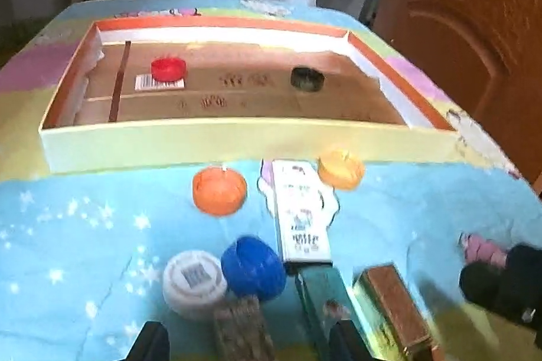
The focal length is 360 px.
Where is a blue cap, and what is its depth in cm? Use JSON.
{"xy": [254, 265], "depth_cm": 16.0}
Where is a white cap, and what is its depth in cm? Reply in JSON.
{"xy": [195, 281], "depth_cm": 15.5}
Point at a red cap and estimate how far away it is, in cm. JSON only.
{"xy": [169, 67], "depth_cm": 27.8}
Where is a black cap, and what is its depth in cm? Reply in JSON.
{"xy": [306, 78], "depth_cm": 29.5}
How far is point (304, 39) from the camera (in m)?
0.380
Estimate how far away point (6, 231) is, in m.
0.166
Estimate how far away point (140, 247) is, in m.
0.175
